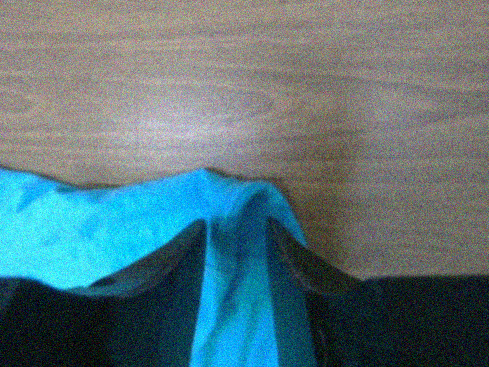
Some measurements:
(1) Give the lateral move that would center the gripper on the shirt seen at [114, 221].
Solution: 2.8 in to the left.
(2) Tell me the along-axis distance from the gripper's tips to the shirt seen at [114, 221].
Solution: 0.6 in.
